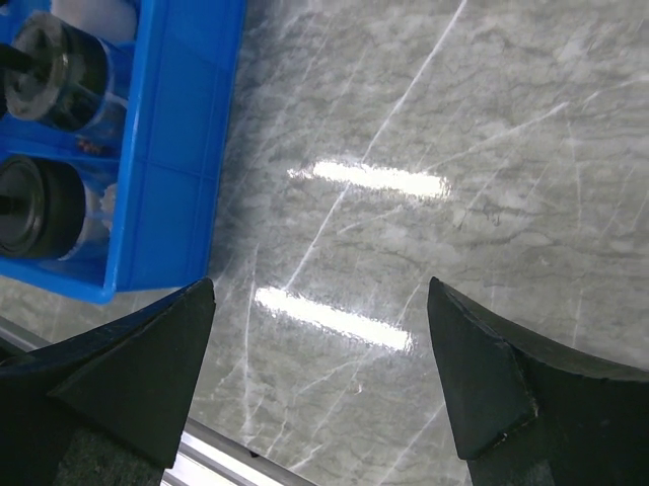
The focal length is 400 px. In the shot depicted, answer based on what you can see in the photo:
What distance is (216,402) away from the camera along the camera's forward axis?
0.998ft

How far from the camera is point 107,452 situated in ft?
0.268

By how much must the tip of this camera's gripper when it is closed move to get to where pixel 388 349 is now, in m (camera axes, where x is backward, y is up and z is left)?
(-0.101, -0.050, -0.041)

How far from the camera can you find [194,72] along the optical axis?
26.6 centimetres

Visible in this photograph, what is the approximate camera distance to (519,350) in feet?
0.269

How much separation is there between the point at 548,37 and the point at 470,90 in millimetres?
48

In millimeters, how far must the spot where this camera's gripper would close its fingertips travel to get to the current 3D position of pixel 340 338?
124

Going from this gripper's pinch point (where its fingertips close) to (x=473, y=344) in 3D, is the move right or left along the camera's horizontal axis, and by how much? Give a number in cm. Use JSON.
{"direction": "right", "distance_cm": 4.1}

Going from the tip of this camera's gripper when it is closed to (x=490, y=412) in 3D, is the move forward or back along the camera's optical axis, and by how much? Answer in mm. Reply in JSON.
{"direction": "back", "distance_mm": 59}

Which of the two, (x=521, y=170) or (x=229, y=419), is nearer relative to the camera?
(x=521, y=170)

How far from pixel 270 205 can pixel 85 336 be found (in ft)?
0.675

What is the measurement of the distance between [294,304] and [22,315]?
0.331 metres

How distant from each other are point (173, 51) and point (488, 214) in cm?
21.7

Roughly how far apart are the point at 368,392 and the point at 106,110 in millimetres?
239

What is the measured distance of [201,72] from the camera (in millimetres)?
272

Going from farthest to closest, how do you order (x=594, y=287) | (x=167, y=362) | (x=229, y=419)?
(x=229, y=419)
(x=594, y=287)
(x=167, y=362)

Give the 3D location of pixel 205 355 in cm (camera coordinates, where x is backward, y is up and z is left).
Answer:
(-31.0, -9.0, 9.9)

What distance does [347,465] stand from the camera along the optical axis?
258 millimetres

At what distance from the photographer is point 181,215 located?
0.273 metres

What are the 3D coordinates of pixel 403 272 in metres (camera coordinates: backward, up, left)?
(-0.249, -0.020, -0.044)

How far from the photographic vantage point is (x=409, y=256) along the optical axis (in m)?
0.248

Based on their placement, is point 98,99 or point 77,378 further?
point 98,99

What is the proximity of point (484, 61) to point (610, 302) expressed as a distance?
0.497 feet

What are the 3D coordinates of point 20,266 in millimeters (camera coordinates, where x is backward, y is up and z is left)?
(-275, -18, 217)

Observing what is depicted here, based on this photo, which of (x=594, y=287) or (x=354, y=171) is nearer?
(x=594, y=287)

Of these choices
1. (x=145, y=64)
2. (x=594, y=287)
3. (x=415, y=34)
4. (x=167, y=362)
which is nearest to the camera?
(x=167, y=362)

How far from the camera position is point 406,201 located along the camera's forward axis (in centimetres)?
25.0
